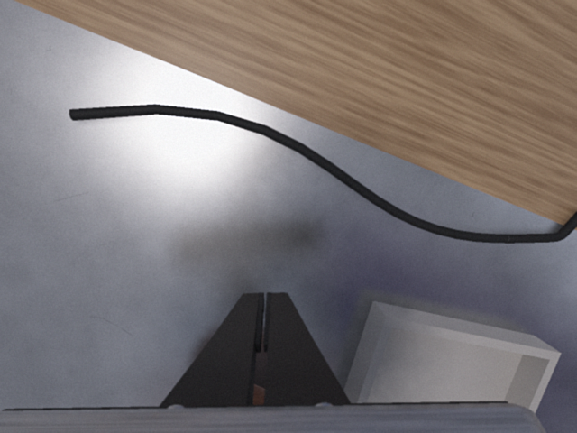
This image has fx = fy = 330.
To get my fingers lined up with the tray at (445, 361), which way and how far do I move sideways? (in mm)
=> 107 millimetres to the right.
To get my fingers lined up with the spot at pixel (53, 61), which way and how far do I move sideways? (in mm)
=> 100 millimetres to the left.
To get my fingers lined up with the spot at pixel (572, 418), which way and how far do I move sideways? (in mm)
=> 207 millimetres to the right.
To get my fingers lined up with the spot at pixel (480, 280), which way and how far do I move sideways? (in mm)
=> 127 millimetres to the right.
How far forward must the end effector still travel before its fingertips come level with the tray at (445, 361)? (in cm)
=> 3.3 centimetres.
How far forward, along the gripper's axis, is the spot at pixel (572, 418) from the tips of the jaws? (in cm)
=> 2.6 centimetres.
